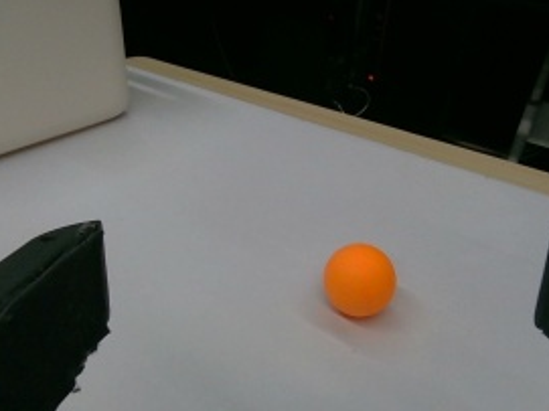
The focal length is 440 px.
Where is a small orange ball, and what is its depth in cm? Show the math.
Position in the image: (359, 268)
Edge pixels: (360, 243), (360, 316)
Size in the image = 316 − 243 = 73 px
Real size ≈ 3.8 cm
Distance = focal length × real size / size in the image = 440 × 3.8 / 73 = 22.9 cm
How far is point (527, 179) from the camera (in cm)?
43.2
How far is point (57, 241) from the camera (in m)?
0.08
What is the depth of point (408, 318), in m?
0.24
